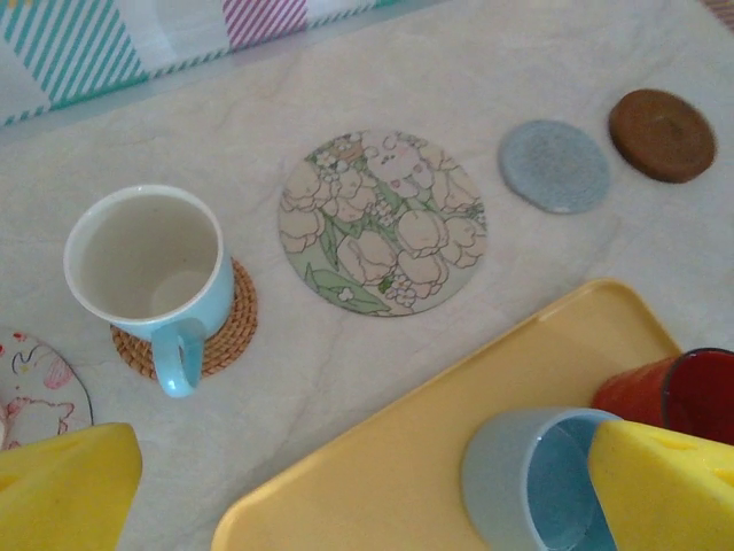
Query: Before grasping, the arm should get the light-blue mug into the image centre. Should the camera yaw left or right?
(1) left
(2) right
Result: (1)
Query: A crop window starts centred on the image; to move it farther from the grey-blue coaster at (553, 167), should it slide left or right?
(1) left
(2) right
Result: (1)
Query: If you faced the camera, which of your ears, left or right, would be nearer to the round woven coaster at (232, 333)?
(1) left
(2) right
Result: (2)
